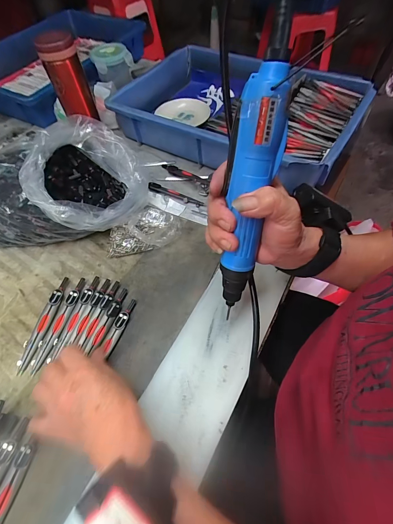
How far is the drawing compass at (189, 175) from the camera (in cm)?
51.4
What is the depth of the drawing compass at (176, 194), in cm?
49.3
